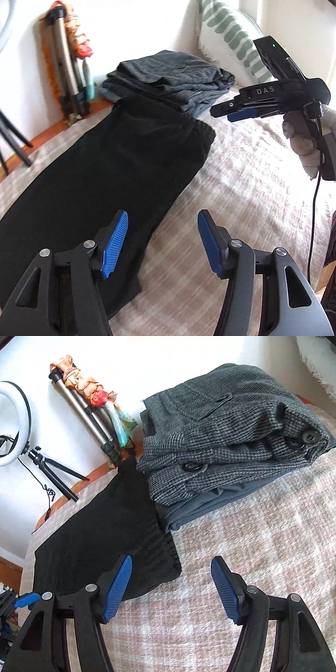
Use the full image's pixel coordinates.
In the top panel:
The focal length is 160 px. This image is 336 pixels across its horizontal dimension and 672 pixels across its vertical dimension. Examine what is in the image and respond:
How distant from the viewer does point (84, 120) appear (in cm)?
31.5

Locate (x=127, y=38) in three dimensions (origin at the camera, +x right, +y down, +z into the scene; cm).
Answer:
(-11.5, -38.4, 34.3)

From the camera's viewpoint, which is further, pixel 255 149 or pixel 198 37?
pixel 198 37

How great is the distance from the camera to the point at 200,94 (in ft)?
0.903

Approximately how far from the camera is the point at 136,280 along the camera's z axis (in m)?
0.130

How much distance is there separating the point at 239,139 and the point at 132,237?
10.01 inches

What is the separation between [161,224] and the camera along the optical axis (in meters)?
0.178

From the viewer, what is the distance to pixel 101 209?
0.176 meters

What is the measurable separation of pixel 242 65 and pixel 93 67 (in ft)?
1.714

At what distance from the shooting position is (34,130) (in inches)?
11.55

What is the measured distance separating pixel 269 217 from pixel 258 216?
0.74 inches

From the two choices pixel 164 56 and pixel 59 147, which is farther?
pixel 164 56

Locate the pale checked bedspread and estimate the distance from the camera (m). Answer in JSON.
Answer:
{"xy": [256, 181], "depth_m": 0.222}

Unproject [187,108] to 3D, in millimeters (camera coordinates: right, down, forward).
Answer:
(35, -106, 273)

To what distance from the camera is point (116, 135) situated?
25.2 cm

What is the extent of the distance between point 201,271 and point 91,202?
15.6cm

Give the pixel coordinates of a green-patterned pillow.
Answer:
[230,34]

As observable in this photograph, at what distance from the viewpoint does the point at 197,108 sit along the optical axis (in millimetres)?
284

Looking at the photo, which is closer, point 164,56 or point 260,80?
point 164,56
